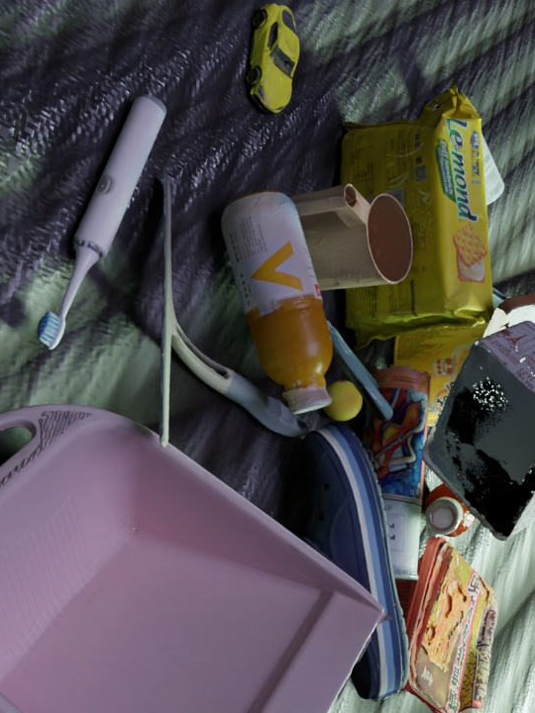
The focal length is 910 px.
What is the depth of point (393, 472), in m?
0.908
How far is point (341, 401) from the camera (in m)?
0.881
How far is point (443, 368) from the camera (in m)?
1.001
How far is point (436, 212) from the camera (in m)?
0.887
